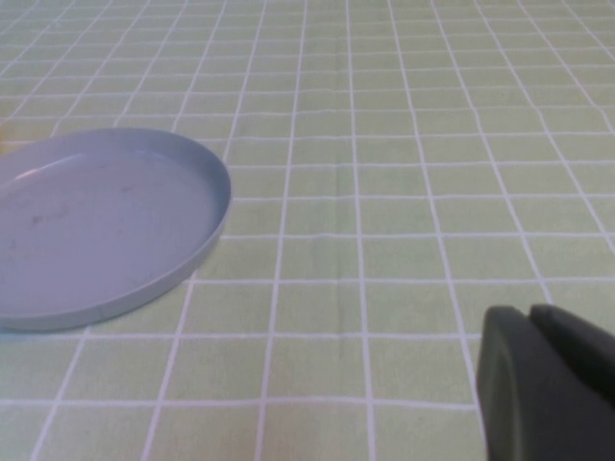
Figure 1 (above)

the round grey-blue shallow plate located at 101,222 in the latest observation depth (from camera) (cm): 38
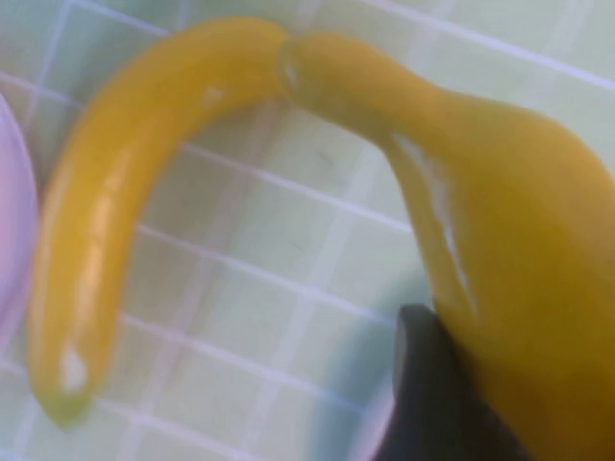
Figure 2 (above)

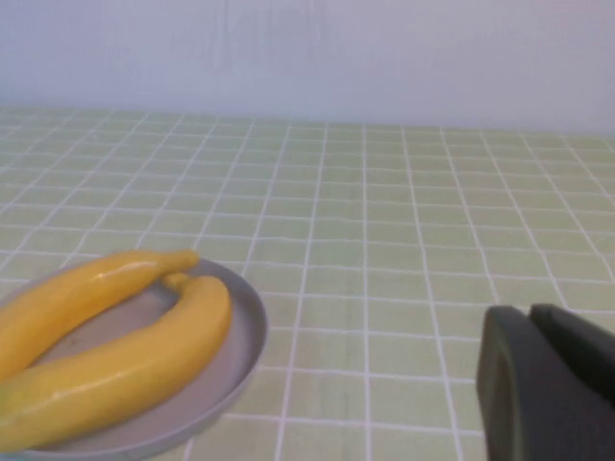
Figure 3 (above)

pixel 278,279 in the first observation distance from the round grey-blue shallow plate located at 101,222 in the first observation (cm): 13
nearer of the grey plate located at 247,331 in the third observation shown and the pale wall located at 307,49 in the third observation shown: grey plate
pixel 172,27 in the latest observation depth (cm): 71
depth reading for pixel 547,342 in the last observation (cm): 10
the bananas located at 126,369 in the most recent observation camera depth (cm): 31
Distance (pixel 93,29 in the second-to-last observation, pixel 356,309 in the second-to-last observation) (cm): 17
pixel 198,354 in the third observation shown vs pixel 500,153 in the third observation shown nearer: pixel 198,354 in the third observation shown
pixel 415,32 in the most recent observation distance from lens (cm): 70
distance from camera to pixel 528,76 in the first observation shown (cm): 53
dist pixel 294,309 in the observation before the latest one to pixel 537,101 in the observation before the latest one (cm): 13
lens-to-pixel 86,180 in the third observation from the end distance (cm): 42
